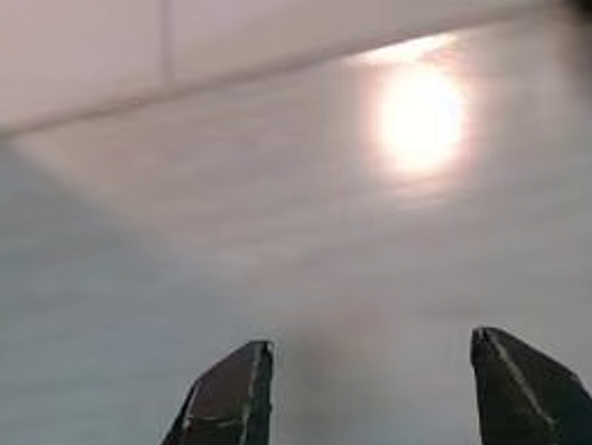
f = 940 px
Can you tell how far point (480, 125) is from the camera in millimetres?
911 millimeters.

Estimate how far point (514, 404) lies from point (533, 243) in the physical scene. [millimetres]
769 millimeters.

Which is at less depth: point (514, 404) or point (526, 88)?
Point (514, 404).

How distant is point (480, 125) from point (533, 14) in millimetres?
143 millimeters.

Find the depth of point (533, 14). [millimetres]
965 millimeters.

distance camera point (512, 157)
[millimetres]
886 millimeters.

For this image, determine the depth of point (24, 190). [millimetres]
960 millimeters.

